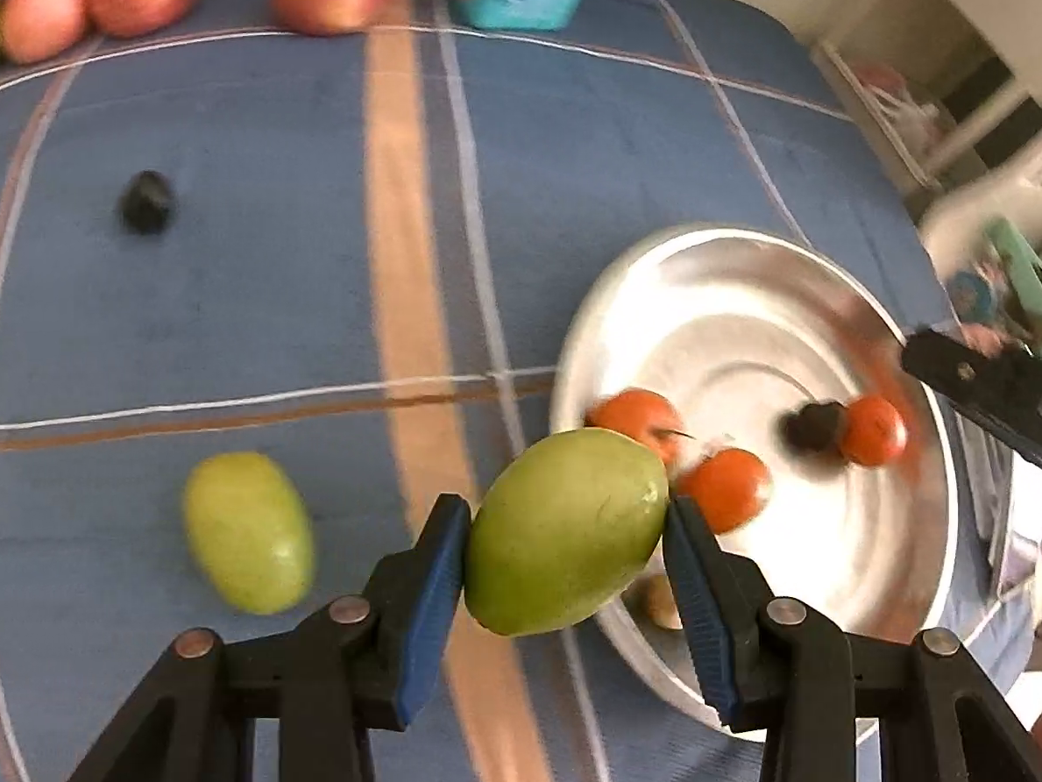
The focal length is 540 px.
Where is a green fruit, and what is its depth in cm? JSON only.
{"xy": [568, 525], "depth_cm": 10.0}
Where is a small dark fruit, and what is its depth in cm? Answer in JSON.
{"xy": [145, 205], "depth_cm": 16.7}
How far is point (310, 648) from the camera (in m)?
0.064
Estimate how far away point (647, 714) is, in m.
0.175
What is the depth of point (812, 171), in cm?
35.4
